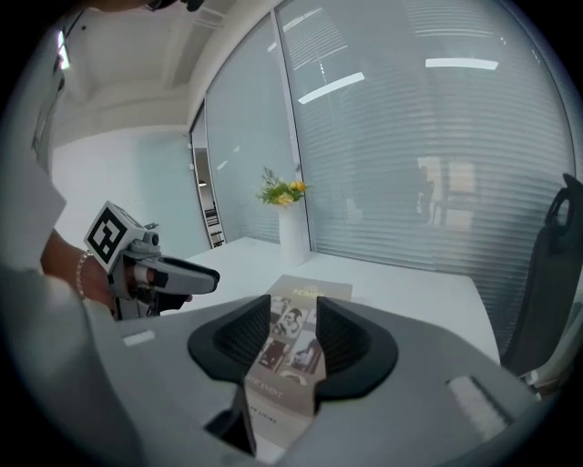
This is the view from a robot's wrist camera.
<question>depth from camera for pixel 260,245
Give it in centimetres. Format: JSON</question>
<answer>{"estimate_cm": 79.0}</answer>
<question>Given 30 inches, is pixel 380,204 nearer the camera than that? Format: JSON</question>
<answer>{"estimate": true}</answer>
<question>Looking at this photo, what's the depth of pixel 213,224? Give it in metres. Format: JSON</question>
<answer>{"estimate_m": 2.517}</answer>
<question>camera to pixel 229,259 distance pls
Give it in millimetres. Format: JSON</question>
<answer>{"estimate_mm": 660}</answer>
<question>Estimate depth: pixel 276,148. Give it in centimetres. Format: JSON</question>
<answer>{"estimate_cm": 63.0}</answer>
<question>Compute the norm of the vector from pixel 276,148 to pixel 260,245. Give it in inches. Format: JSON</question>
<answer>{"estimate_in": 21.2}</answer>
